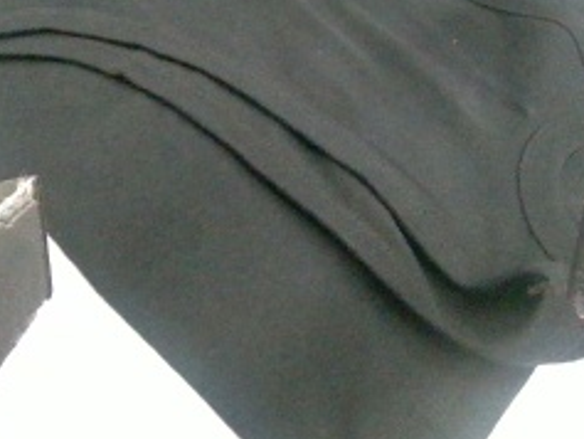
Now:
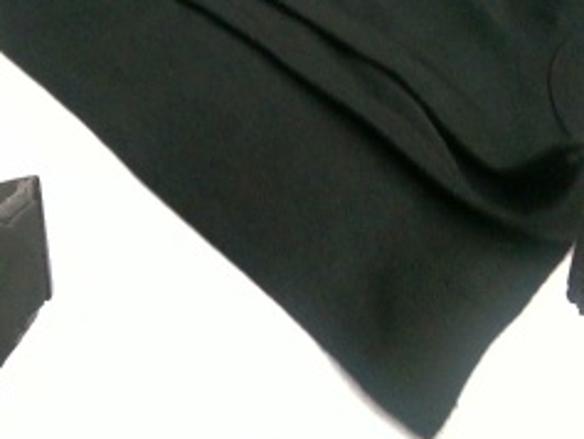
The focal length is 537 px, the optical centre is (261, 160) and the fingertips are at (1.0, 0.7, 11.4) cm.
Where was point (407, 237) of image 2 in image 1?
[371, 361]
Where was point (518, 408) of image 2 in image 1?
out of view
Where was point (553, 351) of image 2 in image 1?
out of view
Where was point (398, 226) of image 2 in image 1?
[362, 348]
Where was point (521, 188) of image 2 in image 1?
[488, 305]
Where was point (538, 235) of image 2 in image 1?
[504, 361]
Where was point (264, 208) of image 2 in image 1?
[228, 329]
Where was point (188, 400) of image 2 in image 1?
out of view
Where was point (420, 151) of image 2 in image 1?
[386, 265]
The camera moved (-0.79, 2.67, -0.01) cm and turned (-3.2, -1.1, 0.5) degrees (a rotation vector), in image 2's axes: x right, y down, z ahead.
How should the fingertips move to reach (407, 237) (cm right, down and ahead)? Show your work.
Same point in image 1: (371, 361)
Lens distortion: small
Corrected for the turn = (371, 361) rotated by (3.2, 1.1, -0.5) degrees = (381, 327)
Shift in y = 327 - 237 = 90 px
Pixels from centre = 327 - 160 = 167 px
Depth = (focal length · move down - pixels from centre · move ahead) / shift = (537 · 2.67 - 167 · (-0.01)) / 90 = (1433.79 - (-1.67)) / 90 = 1435.46 / 90 = 15.9 cm
Right of the camera = (x - centre x) · depth / focal length = (407 - 261) · 15.9 / 537 = 4.3 cm
Down from the camera = (y - centre y) · depth / focal length = (237 - 160) · 15.9 / 537 = 2.3 cm
From the fingertips = (right, down, depth) - fingertips = (4.3, 2.3, 15.9) - (1.0, 0.7, 11.4) = (3.3, 1.6, 4.5) cm
Between the fingers? no
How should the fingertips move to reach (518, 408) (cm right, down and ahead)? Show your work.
Same point in image 1: out of view, so can't triangulate
Depth by eye ≈ 13.8 cm
Right of the camera = (x - centre x) · depth / focal length = (518 - 261) · 13.8 / 537 = 6.6 cm
Down from the camera = (y - centre y) · depth / focal length = (408 - 160) · 13.8 / 537 = 6.4 cm
From the fingertips = (right, down, depth) - fingertips = (6.6, 6.4, 13.8) - (1.0, 0.7, 11.4) = (5.6, 5.7, 2.4) cm
Between the fingers? no
